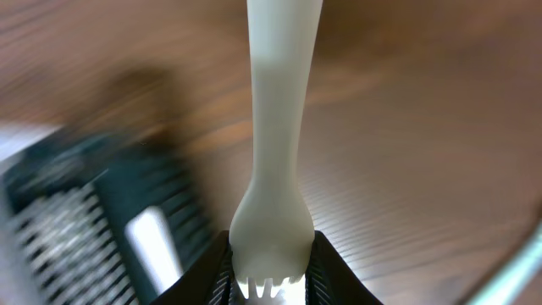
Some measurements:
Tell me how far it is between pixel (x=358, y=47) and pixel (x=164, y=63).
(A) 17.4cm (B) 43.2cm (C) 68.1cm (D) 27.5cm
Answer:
A
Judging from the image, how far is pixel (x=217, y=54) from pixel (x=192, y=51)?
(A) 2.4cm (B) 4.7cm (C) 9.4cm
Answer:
A
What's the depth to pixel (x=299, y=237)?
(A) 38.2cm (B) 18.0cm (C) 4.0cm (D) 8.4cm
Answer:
D
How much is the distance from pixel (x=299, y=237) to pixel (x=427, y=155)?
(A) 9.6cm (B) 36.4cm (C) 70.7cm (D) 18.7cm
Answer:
D
